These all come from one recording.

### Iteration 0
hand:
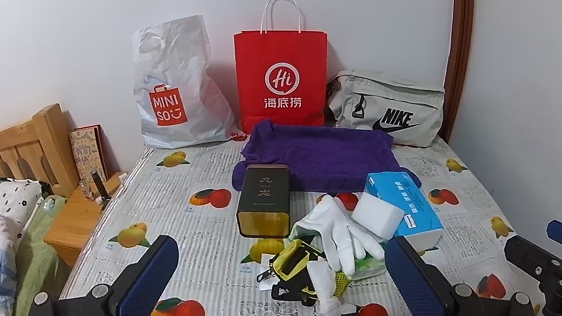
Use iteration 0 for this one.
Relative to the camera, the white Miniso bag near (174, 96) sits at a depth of 50.1 cm.

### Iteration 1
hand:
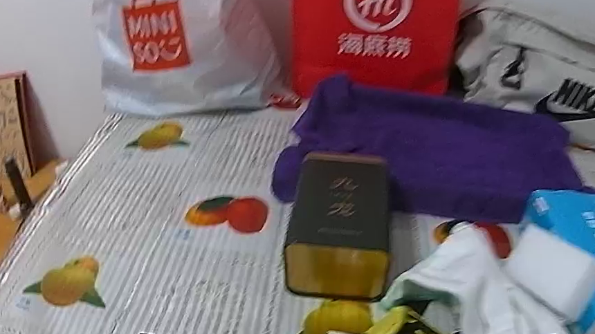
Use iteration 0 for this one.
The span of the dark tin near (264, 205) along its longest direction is 13.0 cm.
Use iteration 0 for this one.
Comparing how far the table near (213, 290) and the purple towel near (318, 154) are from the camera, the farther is the purple towel.
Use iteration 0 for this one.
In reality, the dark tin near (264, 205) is 7.8 cm wide.
